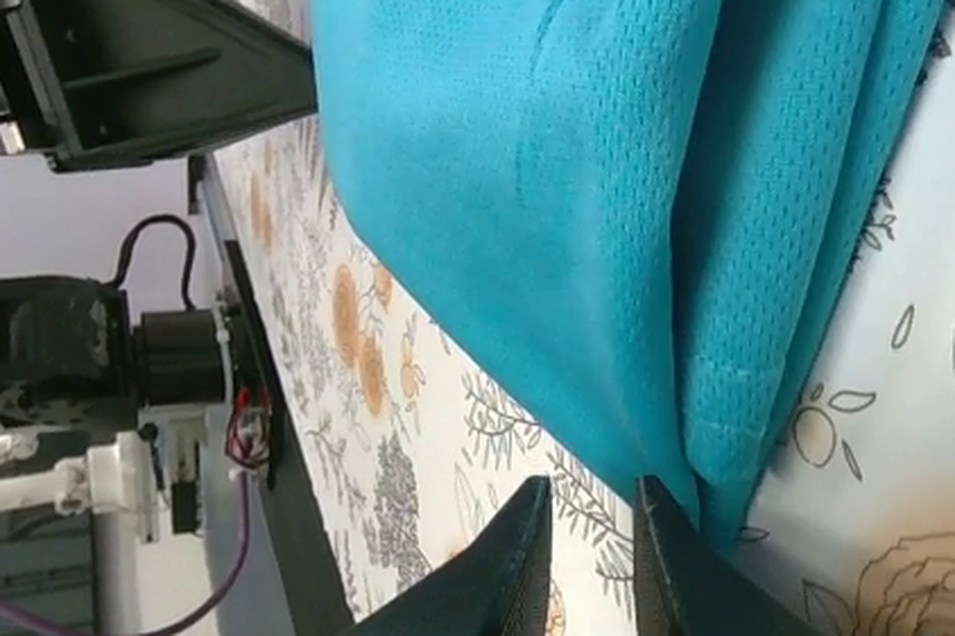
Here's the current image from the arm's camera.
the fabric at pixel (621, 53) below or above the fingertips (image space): above
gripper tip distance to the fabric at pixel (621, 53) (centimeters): 7
